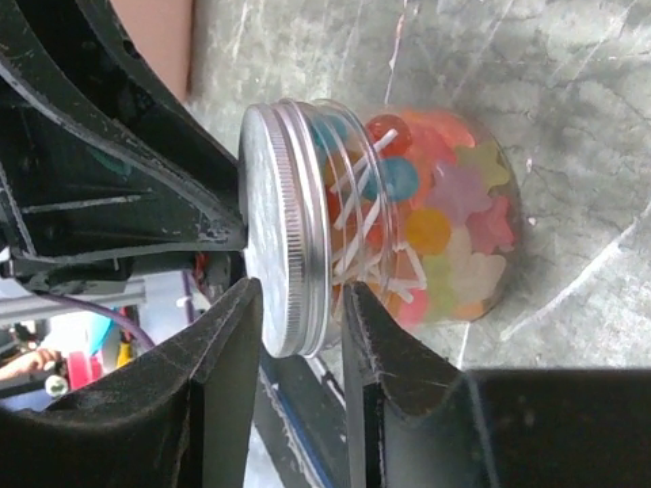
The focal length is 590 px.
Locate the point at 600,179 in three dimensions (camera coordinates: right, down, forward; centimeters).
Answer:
(7.5, -1.8, 15.9)

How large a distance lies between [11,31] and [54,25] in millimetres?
42

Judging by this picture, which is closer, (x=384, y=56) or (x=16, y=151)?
(x=16, y=151)

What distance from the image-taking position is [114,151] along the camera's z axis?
7.70 inches

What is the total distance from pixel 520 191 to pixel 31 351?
1.356m

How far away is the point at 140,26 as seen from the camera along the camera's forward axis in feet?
1.511

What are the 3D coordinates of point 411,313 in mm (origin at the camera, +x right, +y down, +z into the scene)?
(27, 22, 186)

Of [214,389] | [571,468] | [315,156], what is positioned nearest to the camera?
[571,468]

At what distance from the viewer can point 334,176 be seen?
162 mm

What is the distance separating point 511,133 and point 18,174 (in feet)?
0.540

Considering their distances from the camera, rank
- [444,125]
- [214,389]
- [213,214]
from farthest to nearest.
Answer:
[213,214] > [444,125] > [214,389]

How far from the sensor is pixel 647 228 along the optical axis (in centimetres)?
14.9

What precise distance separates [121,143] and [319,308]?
91mm

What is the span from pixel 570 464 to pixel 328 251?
129 mm

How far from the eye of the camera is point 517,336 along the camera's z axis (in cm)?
19.5

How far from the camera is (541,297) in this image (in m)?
0.183

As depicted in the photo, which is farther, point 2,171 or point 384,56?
point 384,56

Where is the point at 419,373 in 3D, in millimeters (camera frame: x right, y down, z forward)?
(14, 19, 86)

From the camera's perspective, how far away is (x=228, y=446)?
106 mm

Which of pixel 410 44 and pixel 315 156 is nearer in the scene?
pixel 315 156

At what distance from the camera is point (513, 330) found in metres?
0.196

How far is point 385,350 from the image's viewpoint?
96mm

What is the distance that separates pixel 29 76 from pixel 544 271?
0.169 metres
